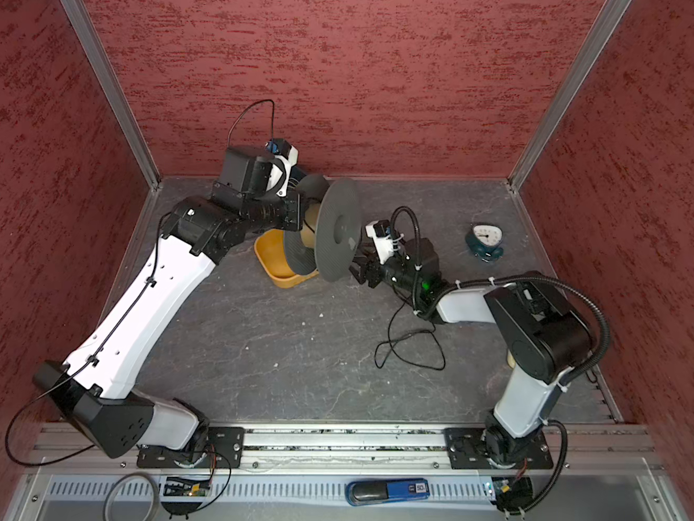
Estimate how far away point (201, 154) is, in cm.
121.9
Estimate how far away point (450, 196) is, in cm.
120.0
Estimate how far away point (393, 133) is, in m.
1.125
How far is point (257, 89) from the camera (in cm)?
101.2
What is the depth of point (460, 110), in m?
1.065
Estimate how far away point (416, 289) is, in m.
0.755
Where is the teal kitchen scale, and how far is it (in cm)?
(484, 240), 104.1 cm
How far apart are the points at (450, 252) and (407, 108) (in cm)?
42.1
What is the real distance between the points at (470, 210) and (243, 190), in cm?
86.4
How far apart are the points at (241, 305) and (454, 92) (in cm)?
79.3
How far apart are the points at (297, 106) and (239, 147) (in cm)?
57.2
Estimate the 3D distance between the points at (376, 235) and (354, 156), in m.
0.434
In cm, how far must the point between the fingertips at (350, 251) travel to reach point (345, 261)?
3.9
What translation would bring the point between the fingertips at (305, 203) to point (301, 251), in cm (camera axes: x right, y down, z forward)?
-0.8, 9.2, 0.6
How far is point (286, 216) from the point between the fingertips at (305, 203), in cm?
10.1
